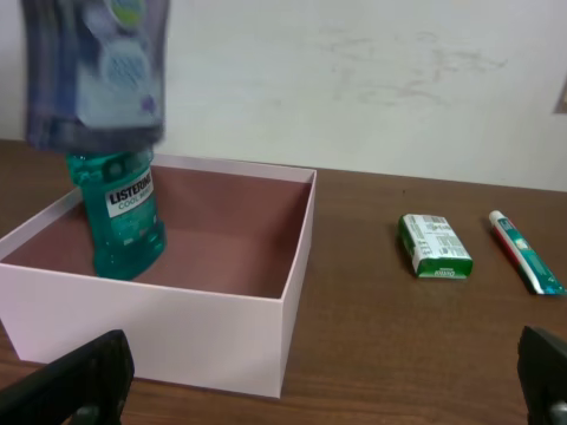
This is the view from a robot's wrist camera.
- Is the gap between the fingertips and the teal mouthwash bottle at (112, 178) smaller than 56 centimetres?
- Yes.
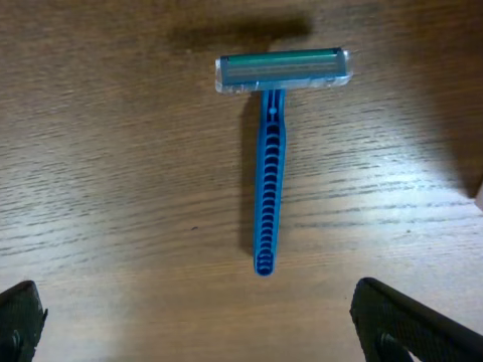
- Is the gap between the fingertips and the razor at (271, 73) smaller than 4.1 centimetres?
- No.
